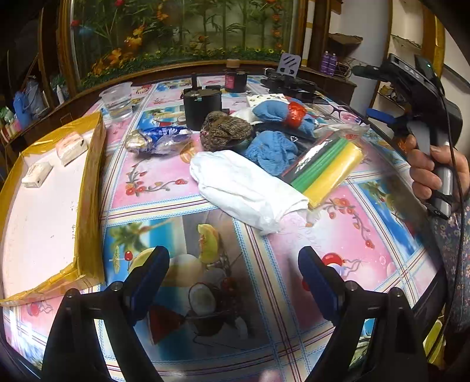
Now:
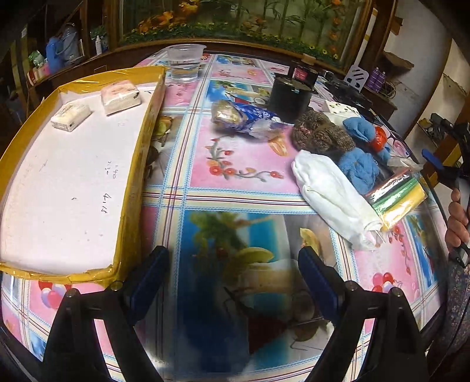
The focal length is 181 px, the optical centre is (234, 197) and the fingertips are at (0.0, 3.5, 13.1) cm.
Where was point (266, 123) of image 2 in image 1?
[168, 139]
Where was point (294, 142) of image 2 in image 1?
[203, 147]
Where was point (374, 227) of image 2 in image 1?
[297, 206]
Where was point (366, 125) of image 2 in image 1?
[276, 104]
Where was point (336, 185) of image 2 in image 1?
[233, 175]
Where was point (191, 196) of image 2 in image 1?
[112, 215]
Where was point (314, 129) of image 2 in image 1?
[210, 128]
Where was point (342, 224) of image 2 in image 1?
[241, 211]
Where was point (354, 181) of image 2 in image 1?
[263, 164]
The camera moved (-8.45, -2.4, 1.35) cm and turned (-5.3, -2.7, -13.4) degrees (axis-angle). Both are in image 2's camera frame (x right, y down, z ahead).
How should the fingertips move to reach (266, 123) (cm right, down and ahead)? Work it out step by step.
In image 1: (168, 139)
Lens distortion: too large to triangulate
Estimated depth ≈ 18.5 cm
Right of the camera ≈ 3.5 cm
Down from the camera ≈ -8.1 cm
From the fingertips = (right, down, depth) − fingertips = (3.5, -8.1, 18.5) − (0.0, 3.5, 13.1) = (3.5, -11.6, 5.4) cm
If I closed now, would that point be between the fingertips? no
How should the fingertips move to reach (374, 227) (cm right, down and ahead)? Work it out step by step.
In image 1: (297, 206)
Lens distortion: too large to triangulate
Estimated depth ≈ 15.0 cm
Right of the camera ≈ 15.1 cm
Down from the camera ≈ 3.2 cm
From the fingertips = (right, down, depth) − fingertips = (15.1, 3.2, 15.0) − (0.0, 3.5, 13.1) = (15.1, -0.3, 1.9) cm
If I closed now, would that point be between the fingertips? no
